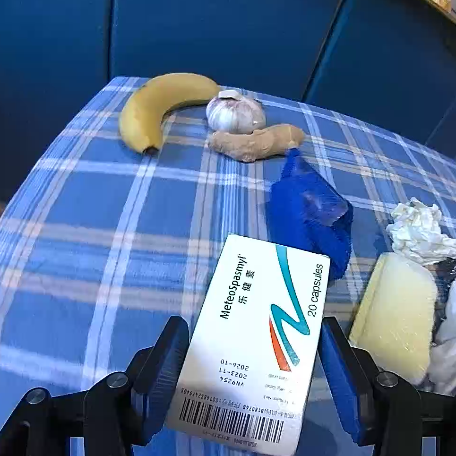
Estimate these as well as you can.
Please tell me the depth of the banana near (x=168, y=91) as seen from the camera. Tell me briefly.
24.0 centimetres, roughly.
Tell me the width of the small box near (x=242, y=390) in the real world. Answer in a sentence.
My estimate is 4.7 centimetres.
depth from camera for the small box near (x=242, y=390)
Tell me briefly.
Maybe 9.6 centimetres.
